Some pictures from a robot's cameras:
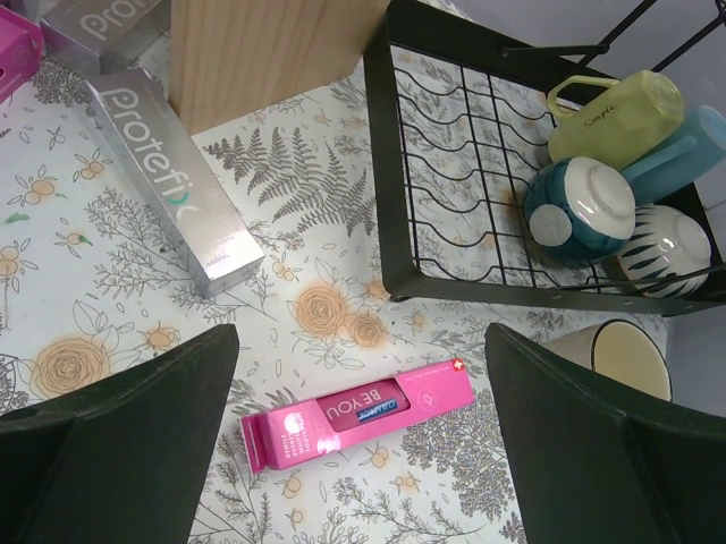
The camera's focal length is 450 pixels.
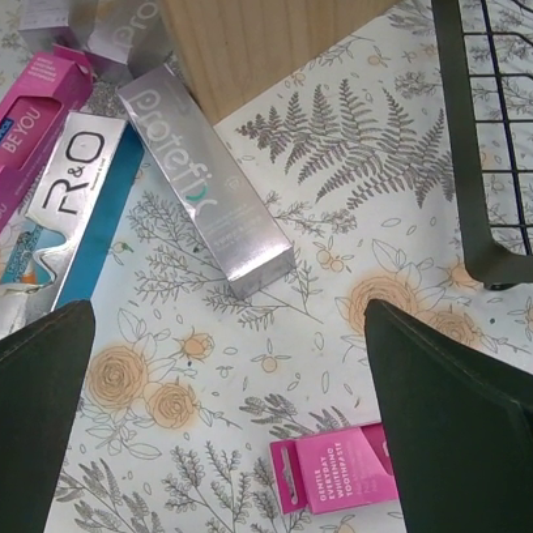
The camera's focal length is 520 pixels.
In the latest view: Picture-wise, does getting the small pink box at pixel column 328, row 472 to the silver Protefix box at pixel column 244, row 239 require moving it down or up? up
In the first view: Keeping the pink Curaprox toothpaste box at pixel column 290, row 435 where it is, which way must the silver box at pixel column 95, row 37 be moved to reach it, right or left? right
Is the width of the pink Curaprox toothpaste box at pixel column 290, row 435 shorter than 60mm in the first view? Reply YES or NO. YES
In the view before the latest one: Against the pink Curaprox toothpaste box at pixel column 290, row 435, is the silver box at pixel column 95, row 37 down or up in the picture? up
